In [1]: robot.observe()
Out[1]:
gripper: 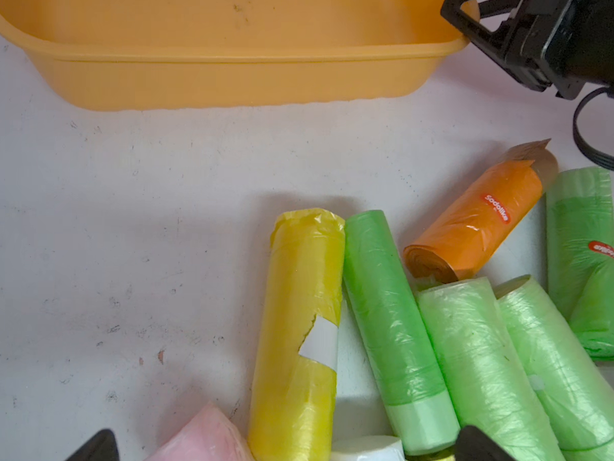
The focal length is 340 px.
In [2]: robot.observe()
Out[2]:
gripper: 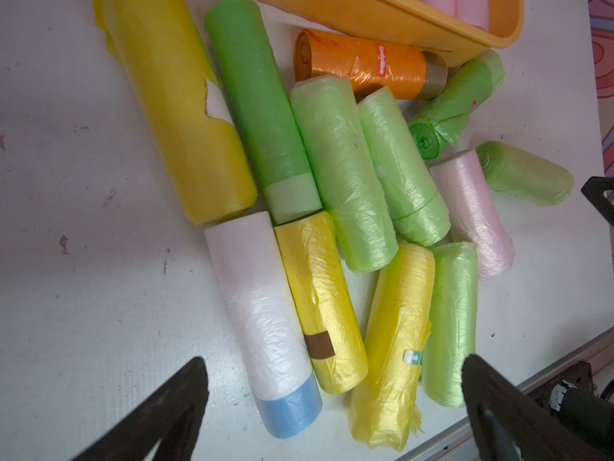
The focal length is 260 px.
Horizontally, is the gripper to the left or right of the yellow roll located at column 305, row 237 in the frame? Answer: right
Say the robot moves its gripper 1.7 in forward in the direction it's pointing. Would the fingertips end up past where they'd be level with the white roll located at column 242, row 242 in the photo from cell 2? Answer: no
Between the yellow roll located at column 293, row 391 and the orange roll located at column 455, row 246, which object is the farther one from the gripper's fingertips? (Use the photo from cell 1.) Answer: orange roll
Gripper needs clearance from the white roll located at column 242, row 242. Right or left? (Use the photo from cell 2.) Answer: right
